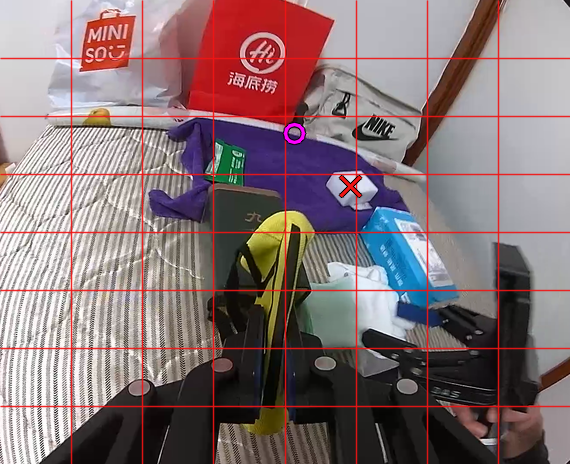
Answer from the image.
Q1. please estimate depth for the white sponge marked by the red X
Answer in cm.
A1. 41.0 cm

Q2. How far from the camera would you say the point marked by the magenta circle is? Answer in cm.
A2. 48.1 cm

